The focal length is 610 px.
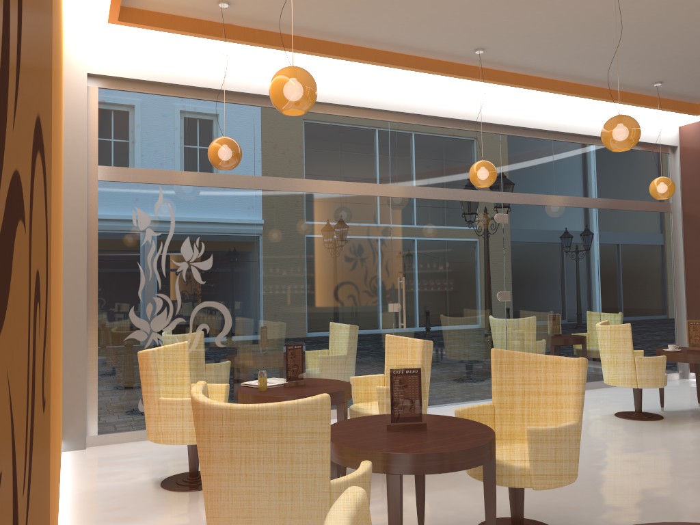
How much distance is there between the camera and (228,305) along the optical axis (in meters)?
6.25

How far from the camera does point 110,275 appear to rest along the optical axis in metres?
5.79

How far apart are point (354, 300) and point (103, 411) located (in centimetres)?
281

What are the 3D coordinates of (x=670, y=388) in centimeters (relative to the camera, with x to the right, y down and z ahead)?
(435, 171, 824)

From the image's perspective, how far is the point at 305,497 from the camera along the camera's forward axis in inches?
88.2

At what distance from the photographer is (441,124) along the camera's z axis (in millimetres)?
7468

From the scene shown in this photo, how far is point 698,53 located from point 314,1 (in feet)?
14.6

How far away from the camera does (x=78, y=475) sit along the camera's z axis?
4742 mm

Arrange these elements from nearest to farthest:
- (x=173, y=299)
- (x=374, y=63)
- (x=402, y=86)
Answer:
(x=173, y=299) → (x=374, y=63) → (x=402, y=86)

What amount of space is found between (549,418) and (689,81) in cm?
609

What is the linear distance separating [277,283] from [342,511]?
5.46m

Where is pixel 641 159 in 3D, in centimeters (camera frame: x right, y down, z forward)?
(430, -152, 894)

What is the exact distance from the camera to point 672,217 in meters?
9.14

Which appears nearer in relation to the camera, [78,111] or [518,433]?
[518,433]

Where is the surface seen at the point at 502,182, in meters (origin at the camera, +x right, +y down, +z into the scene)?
(1.96, -1.04, 7.82)

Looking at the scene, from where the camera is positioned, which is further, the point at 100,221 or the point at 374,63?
the point at 374,63

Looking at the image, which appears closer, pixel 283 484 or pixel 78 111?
pixel 283 484

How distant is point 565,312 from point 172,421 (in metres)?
5.74

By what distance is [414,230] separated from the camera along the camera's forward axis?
7.24 metres

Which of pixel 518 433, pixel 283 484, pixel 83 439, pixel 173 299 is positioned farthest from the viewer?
pixel 173 299

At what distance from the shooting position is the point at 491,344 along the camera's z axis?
7.62 meters

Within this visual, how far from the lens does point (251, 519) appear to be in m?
2.25

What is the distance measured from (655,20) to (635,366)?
11.3 feet
